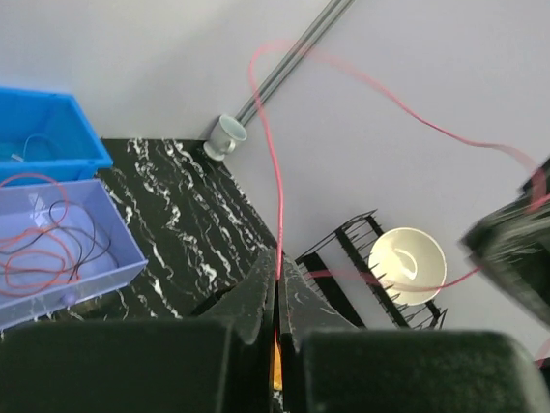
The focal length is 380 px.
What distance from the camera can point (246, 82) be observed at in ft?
3.070

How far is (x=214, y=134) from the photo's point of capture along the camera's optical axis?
3.258ft

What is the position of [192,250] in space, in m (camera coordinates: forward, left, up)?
(0.767, 0.166, -0.090)

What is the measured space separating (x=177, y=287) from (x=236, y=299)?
0.628m

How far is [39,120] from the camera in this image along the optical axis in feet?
2.088

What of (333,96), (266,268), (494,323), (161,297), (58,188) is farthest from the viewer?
(333,96)

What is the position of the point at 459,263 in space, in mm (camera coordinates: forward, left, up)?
(796, -397, -123)

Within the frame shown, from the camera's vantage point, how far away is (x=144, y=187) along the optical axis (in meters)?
0.787

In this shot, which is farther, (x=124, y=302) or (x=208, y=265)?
(x=208, y=265)

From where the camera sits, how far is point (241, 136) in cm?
100.5

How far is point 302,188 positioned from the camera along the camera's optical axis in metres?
0.982

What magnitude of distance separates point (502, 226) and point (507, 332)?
2.542ft

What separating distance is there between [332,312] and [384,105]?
32.58 inches

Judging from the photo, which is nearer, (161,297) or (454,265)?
(161,297)

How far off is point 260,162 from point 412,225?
43.6 centimetres

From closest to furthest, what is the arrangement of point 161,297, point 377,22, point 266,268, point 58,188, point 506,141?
1. point 266,268
2. point 58,188
3. point 161,297
4. point 506,141
5. point 377,22

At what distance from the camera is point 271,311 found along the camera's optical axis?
0.290 ft

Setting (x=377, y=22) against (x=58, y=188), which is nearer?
(x=58, y=188)

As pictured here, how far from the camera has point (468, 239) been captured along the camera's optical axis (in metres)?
0.151

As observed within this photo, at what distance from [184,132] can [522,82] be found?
2.450 feet

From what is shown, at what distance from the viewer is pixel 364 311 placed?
92.7cm

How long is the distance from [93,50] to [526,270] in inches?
25.96

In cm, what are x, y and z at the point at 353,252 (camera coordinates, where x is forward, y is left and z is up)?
(69.3, -14.5, -8.6)
